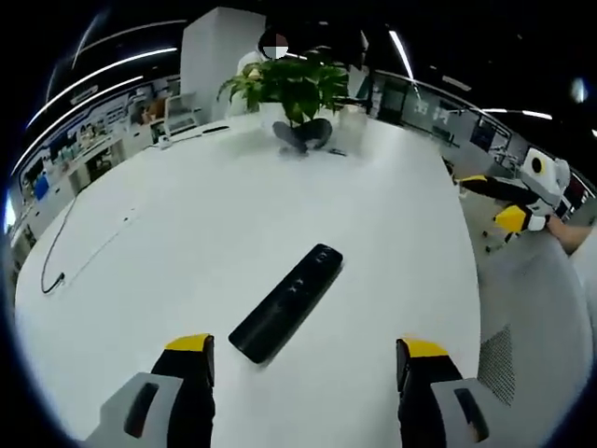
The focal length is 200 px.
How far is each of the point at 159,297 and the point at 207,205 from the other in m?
0.175

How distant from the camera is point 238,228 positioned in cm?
26.3

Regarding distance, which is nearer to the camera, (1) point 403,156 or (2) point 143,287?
(2) point 143,287

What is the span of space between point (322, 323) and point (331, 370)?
0.048m

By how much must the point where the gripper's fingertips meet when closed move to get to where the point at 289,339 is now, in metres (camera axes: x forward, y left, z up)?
(0.042, 0.015, -0.040)

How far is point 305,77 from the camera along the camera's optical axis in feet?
1.234

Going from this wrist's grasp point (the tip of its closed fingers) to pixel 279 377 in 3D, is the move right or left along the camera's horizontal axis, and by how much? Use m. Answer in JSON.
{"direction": "left", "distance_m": 0.023}

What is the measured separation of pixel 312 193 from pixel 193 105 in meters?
2.579

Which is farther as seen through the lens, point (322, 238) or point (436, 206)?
point (436, 206)

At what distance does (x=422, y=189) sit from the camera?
413 millimetres

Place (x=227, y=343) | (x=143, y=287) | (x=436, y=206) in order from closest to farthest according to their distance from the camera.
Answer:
(x=227, y=343) < (x=143, y=287) < (x=436, y=206)

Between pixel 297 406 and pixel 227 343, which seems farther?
pixel 227 343

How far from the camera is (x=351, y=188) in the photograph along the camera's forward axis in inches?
14.55

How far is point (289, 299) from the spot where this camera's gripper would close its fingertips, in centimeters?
6.0

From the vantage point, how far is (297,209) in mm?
304

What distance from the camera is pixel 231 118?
88.7 centimetres

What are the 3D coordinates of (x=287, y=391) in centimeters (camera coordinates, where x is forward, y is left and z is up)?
(13.0, 1.8, -12.6)

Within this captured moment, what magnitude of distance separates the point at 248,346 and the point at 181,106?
265.9cm

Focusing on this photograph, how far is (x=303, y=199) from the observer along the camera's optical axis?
325 millimetres

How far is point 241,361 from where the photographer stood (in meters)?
0.145

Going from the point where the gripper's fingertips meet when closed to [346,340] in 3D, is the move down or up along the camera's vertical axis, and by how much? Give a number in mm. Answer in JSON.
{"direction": "down", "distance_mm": 43}

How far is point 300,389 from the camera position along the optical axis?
0.133m

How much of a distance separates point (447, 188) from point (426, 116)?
229.13 inches

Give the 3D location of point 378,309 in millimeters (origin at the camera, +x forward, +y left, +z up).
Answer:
(194, -74, -73)

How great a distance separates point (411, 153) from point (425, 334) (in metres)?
0.703

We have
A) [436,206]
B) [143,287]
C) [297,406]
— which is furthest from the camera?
[436,206]

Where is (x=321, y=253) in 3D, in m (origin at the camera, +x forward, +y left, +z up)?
(0.225, -0.014, -0.014)
